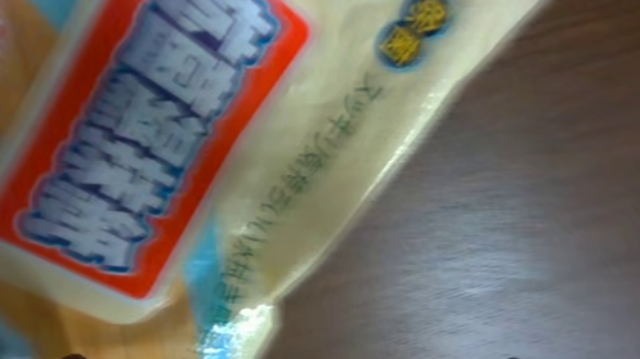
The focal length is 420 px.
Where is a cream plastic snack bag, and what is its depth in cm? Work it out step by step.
Location: (228, 112)
Opposite edges: (68, 28), (341, 232)
Apparent span = √((341 − 68)² + (232 − 28)²) = 341 px
Real span ≈ 10.3 cm
Distance = focal length × real span / apparent span = 420 × 10.3 / 341 = 12.7 cm
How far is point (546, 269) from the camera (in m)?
0.169
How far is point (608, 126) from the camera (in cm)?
15.2
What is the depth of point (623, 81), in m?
0.147
